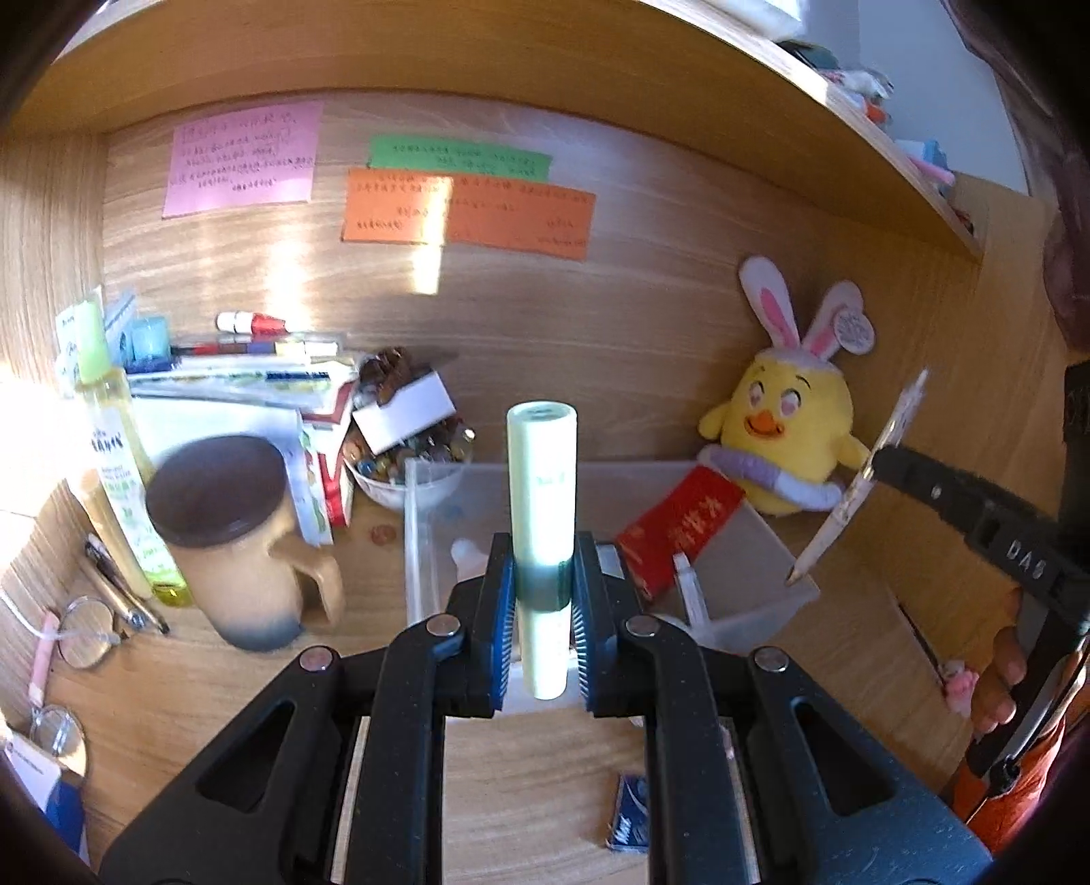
If the picture were mirrored horizontally, on which side of the red packet at x=698, y=508 would the mug show up, right or left? right
First claim: the red packet at x=698, y=508 is not nearer the camera than the mug. Second claim: the mug is not nearer the camera than the red packet at x=698, y=508. Which is accurate, the first claim or the second claim? the first claim
A robot reported the pale green tube as the more distant object compared with the mug. Was that report accurate? no
If the arm drove the camera straight at either of the pale green tube or the red packet at x=698, y=508 at the same speed, which would leave less time to stop before impact? the pale green tube
Supposing the image were spun a quarter turn four times, would the mug lie to the left or right of the red packet at x=698, y=508? left
